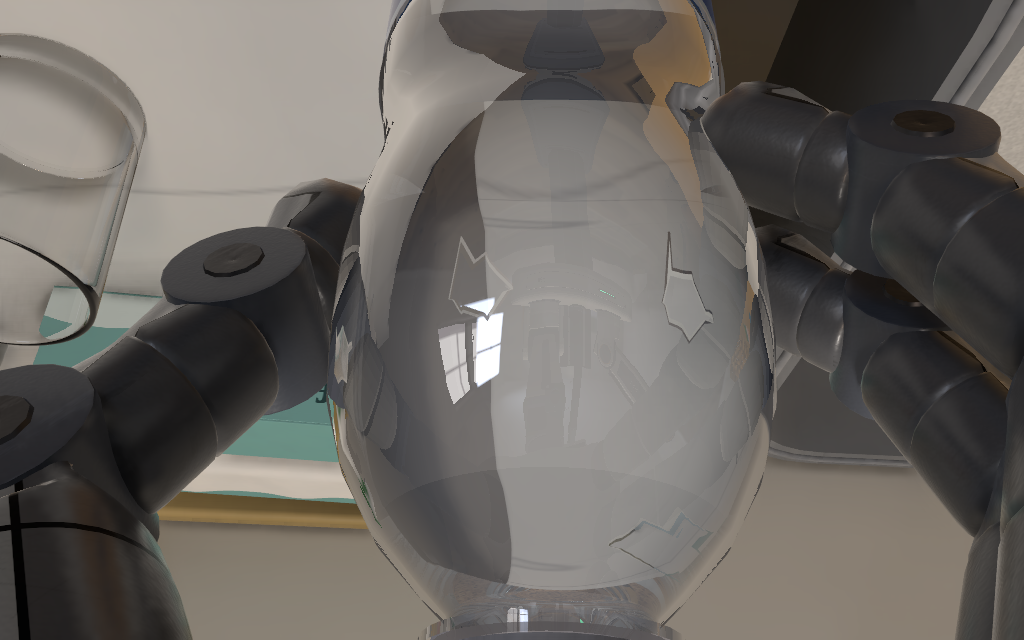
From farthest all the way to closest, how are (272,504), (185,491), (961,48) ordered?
(272,504), (185,491), (961,48)

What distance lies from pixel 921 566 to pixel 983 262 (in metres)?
0.601

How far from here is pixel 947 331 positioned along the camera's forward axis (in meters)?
0.103

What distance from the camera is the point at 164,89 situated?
0.337 metres

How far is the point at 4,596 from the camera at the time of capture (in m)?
0.064

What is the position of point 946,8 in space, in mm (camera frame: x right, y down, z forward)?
(164, -118, 319)

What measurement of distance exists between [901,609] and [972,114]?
0.574 m

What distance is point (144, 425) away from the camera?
8.9cm

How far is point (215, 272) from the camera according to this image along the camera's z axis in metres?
0.104

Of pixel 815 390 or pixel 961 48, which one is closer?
pixel 961 48

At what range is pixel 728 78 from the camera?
85.7 centimetres

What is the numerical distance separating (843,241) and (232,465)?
444mm

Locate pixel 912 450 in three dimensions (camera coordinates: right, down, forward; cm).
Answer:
(4.7, 1.5, 9.9)

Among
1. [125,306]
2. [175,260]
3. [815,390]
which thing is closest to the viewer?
[175,260]

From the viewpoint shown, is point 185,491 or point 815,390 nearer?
point 185,491

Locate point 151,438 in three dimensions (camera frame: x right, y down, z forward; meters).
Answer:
(-0.038, 0.013, 0.089)

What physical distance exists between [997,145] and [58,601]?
0.331ft

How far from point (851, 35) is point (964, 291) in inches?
14.44

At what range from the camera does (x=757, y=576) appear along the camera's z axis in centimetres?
58.6

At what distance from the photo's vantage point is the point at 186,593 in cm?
55.6

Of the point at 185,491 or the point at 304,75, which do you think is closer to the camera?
the point at 304,75

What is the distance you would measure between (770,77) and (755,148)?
447 mm

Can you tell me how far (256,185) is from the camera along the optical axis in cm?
38.5
